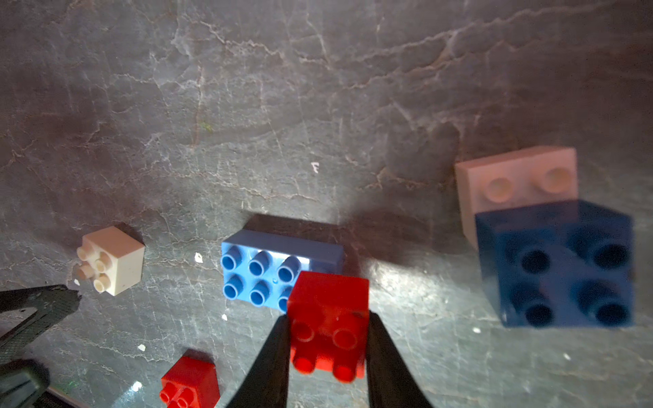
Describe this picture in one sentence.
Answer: Several toy building bricks in red, blue, white and pink are on a cracked grey surface, with a dark gripper gripping a red one at the bottom.
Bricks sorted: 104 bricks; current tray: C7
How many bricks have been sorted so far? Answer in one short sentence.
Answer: 104 bricks have been sorted so far.
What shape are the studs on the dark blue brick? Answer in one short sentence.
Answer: The studs are round, hollow cylinders.
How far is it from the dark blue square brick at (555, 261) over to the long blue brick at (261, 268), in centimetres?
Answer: 11.0 centimeters
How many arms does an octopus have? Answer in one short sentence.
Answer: An octopus has eight arms.
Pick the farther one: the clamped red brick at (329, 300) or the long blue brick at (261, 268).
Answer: The long blue brick
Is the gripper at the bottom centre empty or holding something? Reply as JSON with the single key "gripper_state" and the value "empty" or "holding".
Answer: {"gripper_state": "holding"}
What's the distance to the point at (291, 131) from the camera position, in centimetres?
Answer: 12.0 centimeters
